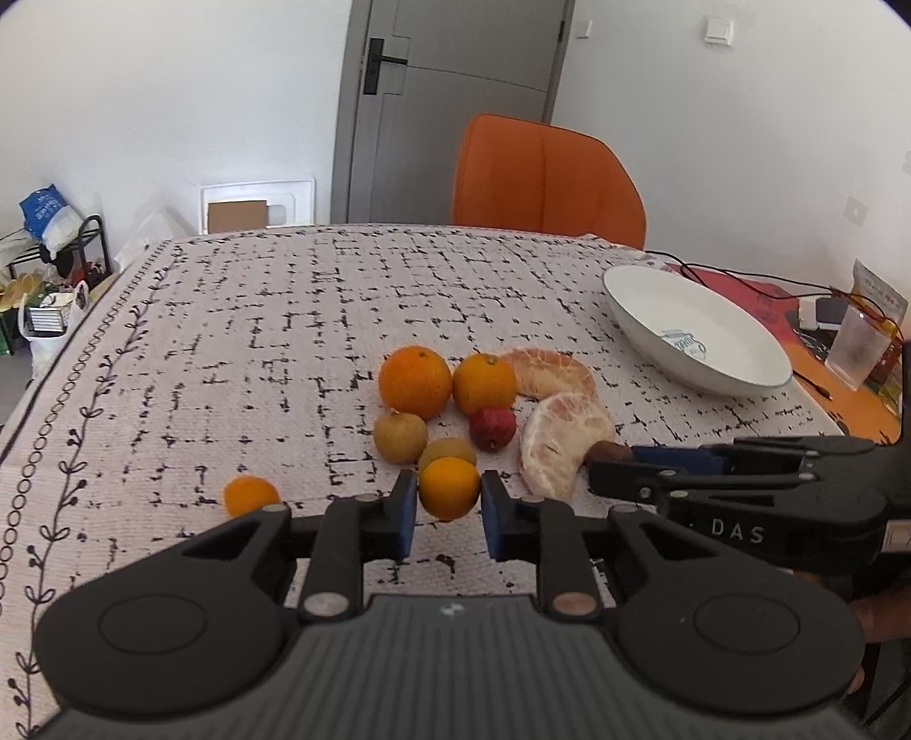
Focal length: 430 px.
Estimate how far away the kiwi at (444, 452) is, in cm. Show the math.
Real size ≈ 2.5 cm
Opposite edges: (420, 456), (473, 449)
Size in pixels = √((473 - 420)² + (456 - 449)²) = 53 px
Depth = focal length × real size / size in pixels = 430 × 2.5 / 53 = 20.3 cm
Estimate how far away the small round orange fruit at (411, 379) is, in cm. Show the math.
Real size ≈ 4.0 cm
Opposite edges: (380, 369), (451, 392)
Size in pixels = √((451 - 380)² + (392 - 369)²) = 75 px
Depth = focal length × real size / size in pixels = 430 × 4.0 / 75 = 22.9 cm
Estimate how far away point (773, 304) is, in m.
0.60
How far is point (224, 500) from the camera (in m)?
0.16
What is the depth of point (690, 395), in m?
0.30
